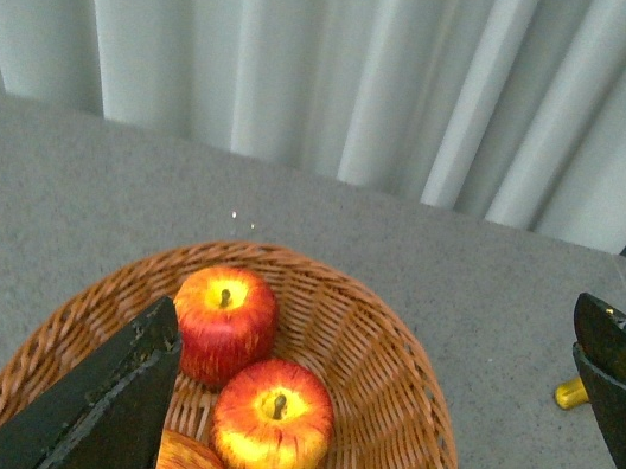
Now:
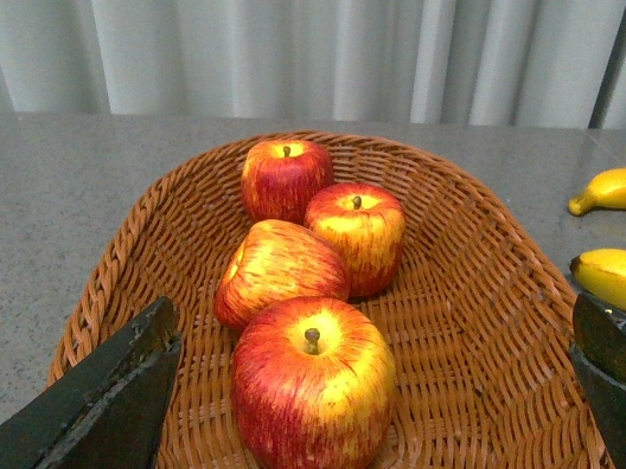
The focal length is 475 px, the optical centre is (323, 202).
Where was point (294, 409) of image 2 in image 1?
out of view
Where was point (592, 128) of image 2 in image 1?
[624, 256]
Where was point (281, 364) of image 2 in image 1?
out of view
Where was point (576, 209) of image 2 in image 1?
[563, 402]
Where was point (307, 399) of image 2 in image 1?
out of view
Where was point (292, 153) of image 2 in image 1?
[230, 301]
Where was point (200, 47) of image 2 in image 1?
[210, 69]
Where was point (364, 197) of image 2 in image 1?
[291, 396]
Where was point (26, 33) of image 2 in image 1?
[25, 17]
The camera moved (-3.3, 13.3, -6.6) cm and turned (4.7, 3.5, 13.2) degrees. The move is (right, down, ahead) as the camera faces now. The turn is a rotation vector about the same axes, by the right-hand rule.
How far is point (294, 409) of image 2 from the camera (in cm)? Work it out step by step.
In image 1: out of view, so can't triangulate
Depth ≈ 17.3 cm
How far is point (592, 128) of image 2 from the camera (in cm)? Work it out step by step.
In image 1: (624, 256)
Lens distortion: small
Without the rotation = (624, 256) rotated by (-4.7, -3.5, -13.2) degrees = (595, 228)
Disparity in y = 228 - 128 = 100 px
Pixels from centre = 228 - 202 = 26 px
Depth = (focal length × move down - pixels from centre × move ahead) / disparity = (475 × 13.3 - 26 × (-6.6)) / 100 = (6317.5 - (-171.6)) / 100 = 6489.1 / 100 = 64.9 cm
